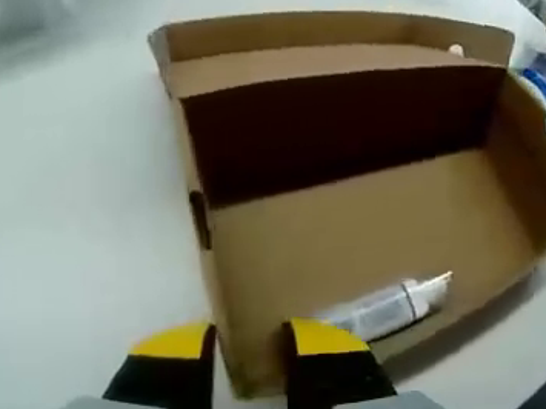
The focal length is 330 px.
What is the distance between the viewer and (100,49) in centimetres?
32.2

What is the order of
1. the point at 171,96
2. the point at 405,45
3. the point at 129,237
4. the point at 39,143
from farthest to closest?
the point at 405,45, the point at 39,143, the point at 129,237, the point at 171,96

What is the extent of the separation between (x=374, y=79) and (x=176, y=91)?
0.128m

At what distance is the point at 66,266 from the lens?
0.201 m

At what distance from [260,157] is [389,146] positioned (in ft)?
0.380

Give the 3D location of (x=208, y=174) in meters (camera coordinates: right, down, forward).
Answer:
(-0.044, -0.020, 0.220)

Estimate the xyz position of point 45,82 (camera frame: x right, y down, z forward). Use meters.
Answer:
(-0.266, -0.139, 0.292)

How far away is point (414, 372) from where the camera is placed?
7.40 inches

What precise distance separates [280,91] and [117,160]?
0.151 metres

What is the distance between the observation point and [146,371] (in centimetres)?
7.5

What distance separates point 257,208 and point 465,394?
21.6cm

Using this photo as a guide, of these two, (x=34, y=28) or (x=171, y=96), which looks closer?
(x=171, y=96)

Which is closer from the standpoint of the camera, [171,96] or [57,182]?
[171,96]

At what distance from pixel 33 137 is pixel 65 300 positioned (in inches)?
6.86

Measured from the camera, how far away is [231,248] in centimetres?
21.9

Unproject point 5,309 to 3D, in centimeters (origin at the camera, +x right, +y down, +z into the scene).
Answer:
(-20.2, 8.7, 17.7)

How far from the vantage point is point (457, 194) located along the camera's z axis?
256mm

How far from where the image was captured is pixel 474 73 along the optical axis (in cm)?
22.0

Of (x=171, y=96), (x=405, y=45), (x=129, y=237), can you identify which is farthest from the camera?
(x=405, y=45)

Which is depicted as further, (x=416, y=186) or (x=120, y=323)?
(x=416, y=186)

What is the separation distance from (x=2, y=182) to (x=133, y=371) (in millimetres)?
273

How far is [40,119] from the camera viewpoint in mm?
265

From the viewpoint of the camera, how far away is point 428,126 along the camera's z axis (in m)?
0.256
